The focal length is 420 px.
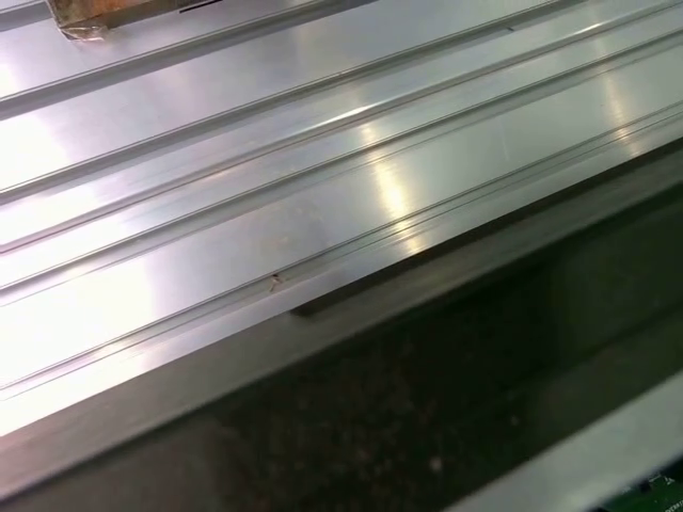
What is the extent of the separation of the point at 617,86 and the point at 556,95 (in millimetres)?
39

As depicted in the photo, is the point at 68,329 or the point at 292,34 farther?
the point at 292,34

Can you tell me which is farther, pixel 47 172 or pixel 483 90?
pixel 483 90

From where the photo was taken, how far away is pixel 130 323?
0.627ft

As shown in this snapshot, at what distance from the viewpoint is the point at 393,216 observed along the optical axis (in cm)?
21.2

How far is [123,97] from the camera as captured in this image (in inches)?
7.72

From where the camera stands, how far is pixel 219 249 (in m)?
0.199

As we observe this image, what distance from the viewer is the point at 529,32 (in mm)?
232

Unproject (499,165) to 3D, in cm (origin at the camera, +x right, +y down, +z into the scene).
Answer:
(8.4, -5.0, 22.2)

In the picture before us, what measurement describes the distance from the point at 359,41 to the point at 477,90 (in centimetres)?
6.8

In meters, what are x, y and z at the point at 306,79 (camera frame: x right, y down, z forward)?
(-0.018, -0.091, 0.210)

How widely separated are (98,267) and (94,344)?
0.114 feet

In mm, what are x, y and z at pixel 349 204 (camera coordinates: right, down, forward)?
(4, -28, 210)

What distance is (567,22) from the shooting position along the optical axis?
0.237 m

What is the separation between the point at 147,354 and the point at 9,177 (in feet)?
0.328

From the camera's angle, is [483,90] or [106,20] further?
[483,90]

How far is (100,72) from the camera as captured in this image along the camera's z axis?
195 mm

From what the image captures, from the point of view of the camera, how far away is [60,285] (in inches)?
7.41

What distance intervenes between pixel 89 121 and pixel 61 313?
3.49 inches

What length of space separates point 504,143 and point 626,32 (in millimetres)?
107

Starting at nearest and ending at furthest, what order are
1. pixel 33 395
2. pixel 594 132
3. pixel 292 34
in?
pixel 33 395 < pixel 292 34 < pixel 594 132

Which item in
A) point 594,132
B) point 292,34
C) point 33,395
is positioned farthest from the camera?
point 594,132

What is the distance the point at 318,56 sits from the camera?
0.696 feet
